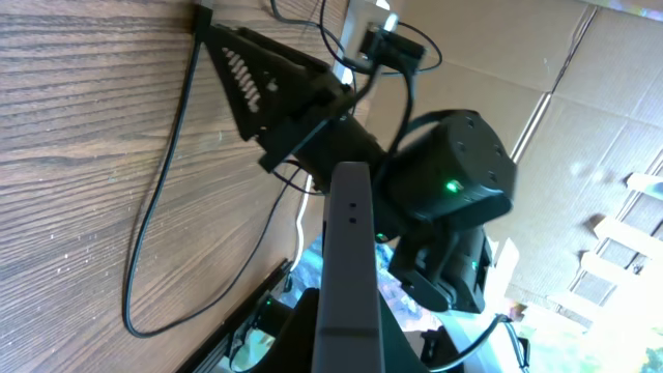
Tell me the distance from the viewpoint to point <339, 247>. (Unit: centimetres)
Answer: The depth of point <339, 247> is 8.3 cm.
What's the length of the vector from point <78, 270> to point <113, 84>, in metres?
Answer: A straight line from point <78, 270> to point <113, 84> would be 0.142 m long.
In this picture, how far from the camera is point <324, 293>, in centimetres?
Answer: The depth of point <324, 293> is 7.3 cm.
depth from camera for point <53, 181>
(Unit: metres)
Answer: The z-distance from the camera to point <53, 181> is 0.207 m.
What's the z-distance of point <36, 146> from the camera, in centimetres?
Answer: In this image, the depth of point <36, 146> is roughly 19.0 cm.
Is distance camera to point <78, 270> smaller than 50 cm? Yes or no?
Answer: yes
